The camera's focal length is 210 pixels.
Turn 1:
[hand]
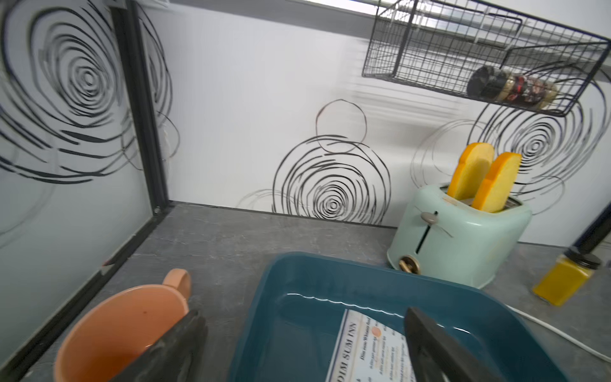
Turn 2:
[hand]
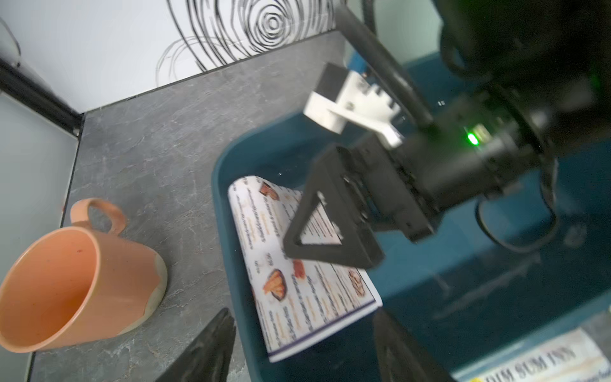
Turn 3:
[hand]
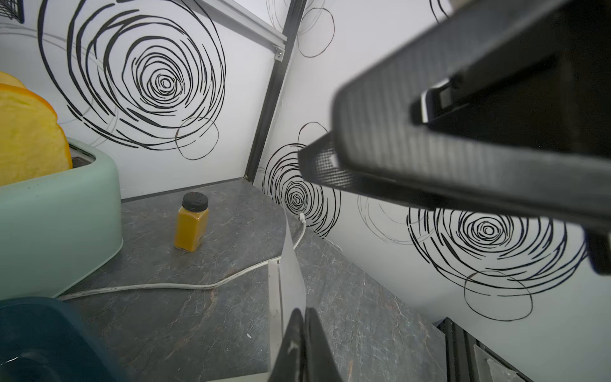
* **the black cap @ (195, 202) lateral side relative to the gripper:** left
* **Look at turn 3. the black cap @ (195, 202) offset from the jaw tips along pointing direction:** 0.275 meters
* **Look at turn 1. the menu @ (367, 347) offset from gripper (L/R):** 0.084 meters right
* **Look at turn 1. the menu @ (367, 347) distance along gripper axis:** 0.104 meters
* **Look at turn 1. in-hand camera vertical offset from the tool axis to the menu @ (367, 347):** 0.212 meters down
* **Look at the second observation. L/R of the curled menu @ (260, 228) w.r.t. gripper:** left
